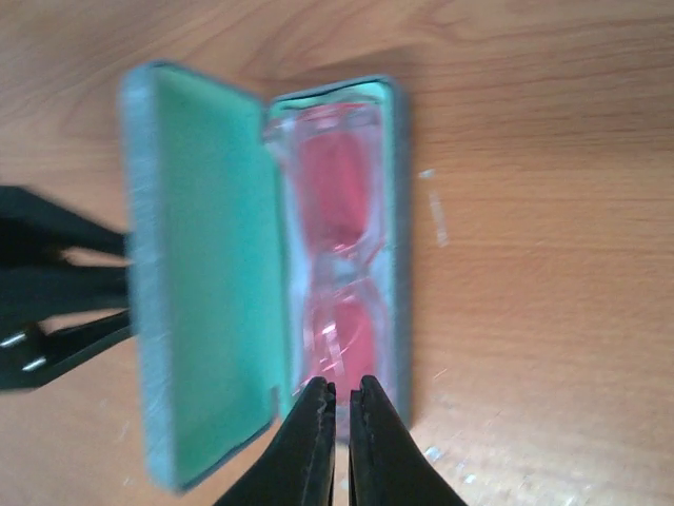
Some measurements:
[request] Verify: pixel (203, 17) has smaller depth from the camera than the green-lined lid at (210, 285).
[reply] No.
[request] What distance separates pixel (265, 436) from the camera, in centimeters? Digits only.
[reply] 23.7
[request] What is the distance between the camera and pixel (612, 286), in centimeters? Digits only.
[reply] 14.2
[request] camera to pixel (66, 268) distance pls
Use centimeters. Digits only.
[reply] 18.5
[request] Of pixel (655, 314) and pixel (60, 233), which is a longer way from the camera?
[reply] pixel (60, 233)
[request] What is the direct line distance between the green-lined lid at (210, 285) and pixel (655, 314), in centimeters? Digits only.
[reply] 16.3
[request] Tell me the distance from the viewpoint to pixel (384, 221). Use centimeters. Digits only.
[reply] 17.4
